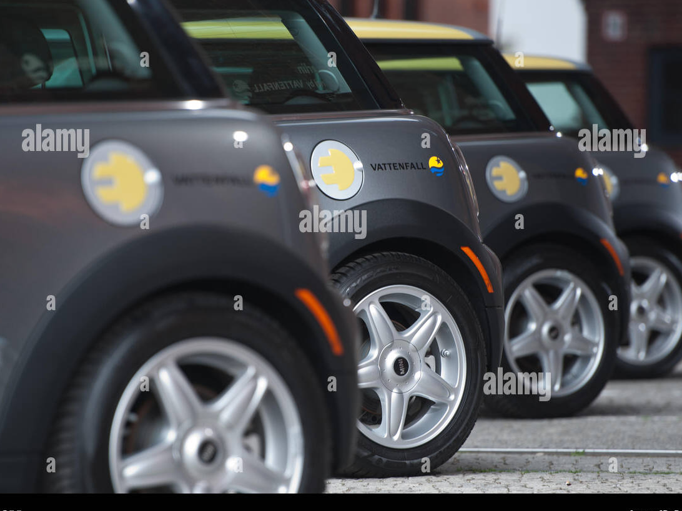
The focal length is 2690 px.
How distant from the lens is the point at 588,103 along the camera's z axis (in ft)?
59.9

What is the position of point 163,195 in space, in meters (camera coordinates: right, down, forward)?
(-0.43, -0.14, 6.49)

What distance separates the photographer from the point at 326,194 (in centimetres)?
996

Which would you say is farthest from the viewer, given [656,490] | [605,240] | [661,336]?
[661,336]

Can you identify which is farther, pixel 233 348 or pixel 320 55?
pixel 320 55

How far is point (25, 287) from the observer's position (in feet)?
20.7

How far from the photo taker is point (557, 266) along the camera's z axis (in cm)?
1356

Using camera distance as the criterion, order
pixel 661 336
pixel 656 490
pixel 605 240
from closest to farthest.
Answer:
1. pixel 656 490
2. pixel 605 240
3. pixel 661 336

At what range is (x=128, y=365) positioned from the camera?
6335 millimetres

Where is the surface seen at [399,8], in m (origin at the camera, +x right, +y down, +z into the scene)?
(1.64, -6.93, 75.37)

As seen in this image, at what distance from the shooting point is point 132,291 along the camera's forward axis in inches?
250

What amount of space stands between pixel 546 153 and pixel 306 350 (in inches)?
271

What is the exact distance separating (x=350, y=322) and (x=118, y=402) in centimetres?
91

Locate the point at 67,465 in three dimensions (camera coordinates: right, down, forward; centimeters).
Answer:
(-64, 49, 630)

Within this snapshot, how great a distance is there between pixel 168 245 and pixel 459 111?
7.70 metres

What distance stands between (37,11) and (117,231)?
1.45 m

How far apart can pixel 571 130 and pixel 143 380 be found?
1200 cm

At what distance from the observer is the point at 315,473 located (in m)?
6.74

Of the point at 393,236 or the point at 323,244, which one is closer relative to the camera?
the point at 323,244

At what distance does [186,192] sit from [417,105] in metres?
7.72

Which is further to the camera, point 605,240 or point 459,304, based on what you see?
point 605,240

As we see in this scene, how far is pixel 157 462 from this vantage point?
21.0 feet

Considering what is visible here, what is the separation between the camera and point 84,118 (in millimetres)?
6541
